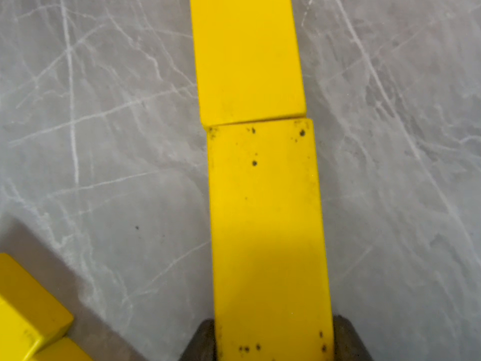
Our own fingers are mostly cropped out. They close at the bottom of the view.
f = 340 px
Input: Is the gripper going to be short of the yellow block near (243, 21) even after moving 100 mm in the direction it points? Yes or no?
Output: No
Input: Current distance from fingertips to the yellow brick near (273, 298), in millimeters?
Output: 15
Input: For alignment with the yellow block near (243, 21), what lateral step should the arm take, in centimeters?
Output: 1.1 to the left
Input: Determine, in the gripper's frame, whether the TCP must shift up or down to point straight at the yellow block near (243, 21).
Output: up
